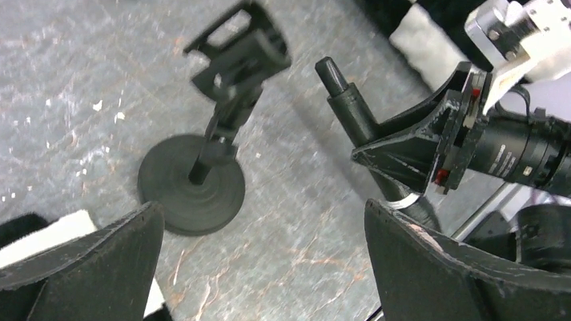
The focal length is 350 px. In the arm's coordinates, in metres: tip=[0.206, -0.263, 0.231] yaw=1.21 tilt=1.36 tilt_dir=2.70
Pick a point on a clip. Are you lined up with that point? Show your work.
Clip: at (243, 48)
Spot straight below the gripper: (184, 278)
Error right in the image ≈ -0.016 m (measured parallel to the ground, though from here the point appears right of the landing spot)
Error up in the image ≈ 0.071 m
Image right, in the arm's axes = (cos(yaw), sin(yaw)) = (cos(1.21), sin(1.21)) = (0.353, 0.936)
Image up, in the arm's axes = (-sin(yaw), cos(yaw)) = (-0.936, 0.353)
Move = error right × image right + error up × image up = -0.016 × (0.353, 0.936) + 0.071 × (-0.936, 0.353) = (-0.072, 0.010) m
Target = tip + move = (0.206, -0.263) + (-0.072, 0.010) = (0.134, -0.253) m
Distance to move = √((-0.072)² + 0.010²) = 0.073 m
Lined up (within 0.02 m)? 0.073 ≥ 0.02, so no
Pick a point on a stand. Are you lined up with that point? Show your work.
Stand: at (195, 182)
Spot straight below the gripper: (184, 278)
Error right in the image ≈ -0.003 m
Error up in the image ≈ 0.089 m
Image right, in the arm's axes = (cos(yaw), sin(yaw)) = (cos(1.21), sin(1.21)) = (0.353, 0.936)
Image up, in the arm's axes = (-sin(yaw), cos(yaw)) = (-0.936, 0.353)
Move = error right × image right + error up × image up = -0.003 × (0.353, 0.936) + 0.089 × (-0.936, 0.353) = (-0.084, 0.029) m
Target = tip + move = (0.206, -0.263) + (-0.084, 0.029) = (0.122, -0.234) m
Distance to move = √((-0.084)² + 0.029²) = 0.089 m
Lined up (within 0.02 m)? 0.089 ≥ 0.02, so no
